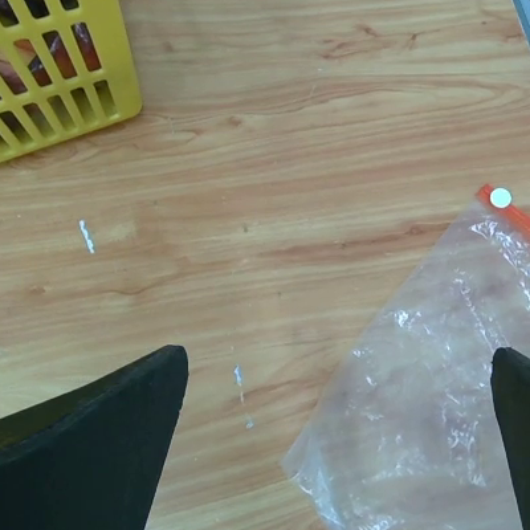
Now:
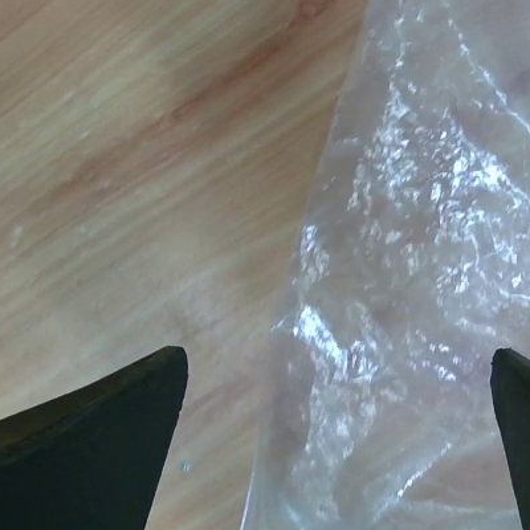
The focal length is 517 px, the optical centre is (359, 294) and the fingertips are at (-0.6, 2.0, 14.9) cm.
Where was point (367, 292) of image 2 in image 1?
[399, 352]
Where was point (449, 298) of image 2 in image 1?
[438, 374]
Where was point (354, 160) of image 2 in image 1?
[414, 291]
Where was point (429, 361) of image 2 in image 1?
[414, 410]
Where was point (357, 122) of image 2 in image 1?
[419, 277]
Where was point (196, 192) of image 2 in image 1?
[336, 278]
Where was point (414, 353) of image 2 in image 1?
[409, 400]
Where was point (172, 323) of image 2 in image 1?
[290, 333]
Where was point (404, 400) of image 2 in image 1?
[392, 431]
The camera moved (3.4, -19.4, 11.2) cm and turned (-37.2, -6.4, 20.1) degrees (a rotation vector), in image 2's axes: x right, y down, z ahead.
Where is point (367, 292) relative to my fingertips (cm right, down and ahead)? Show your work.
Same point in image 1: (399, 352)
Lens distortion: small
With the camera's turn undone = (399, 352) rotated by (37.2, 6.4, -20.1) degrees = (424, -43)
Parallax in y = -43 - 292 = -335 px
Pixels from centre = -43 - 294 = -337 px
Depth = (focal length * move down - pixels from centre * move ahead) / parallax = (517 * (-19.4) - (-337) * 11.2) / (-335) = (-10029.8 - (-3774.4)) / (-335) = -6255.4 / (-335) = 18.7 cm
Right of the camera = (x - centre x) * depth / focal length = (367 - 359) * 18.7 / 517 = 0.3 cm
Down from the camera = (y - centre y) * depth / focal length = (292 - 294) * 18.7 / 517 = -0.1 cm
Offset = (right, down, depth) - fingertips = (0.3, -0.1, 18.7) - (-0.6, 2.0, 14.9) = (0.9, -2.1, 3.8) cm
Between the fingers? no
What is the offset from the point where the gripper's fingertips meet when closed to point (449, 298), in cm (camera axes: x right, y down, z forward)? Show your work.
Same point in image 1: (438, 374)
Lens distortion: small
With the camera's turn undone = (438, 374) rotated by (37.2, 6.4, -20.1) degrees = (475, -34)
Parallax in y = -34 - 298 = -332 px
Pixels from centre = -34 - 294 = -328 px
Depth = (focal length * move down - pixels from centre * move ahead) / parallax = (517 * (-19.4) - (-328) * 11.2) / (-332) = (-10029.8 - (-3673.6)) / (-332) = -6356.2 / (-332) = 19.1 cm
Right of the camera = (x - centre x) * depth / focal length = (449 - 359) * 19.1 / 517 = 3.3 cm
Down from the camera = (y - centre y) * depth / focal length = (298 - 294) * 19.1 / 517 = 0.1 cm
Offset = (right, down, depth) - fingertips = (3.3, 0.1, 19.1) - (-0.6, 2.0, 14.9) = (3.9, -1.9, 4.2) cm
Between the fingers? no
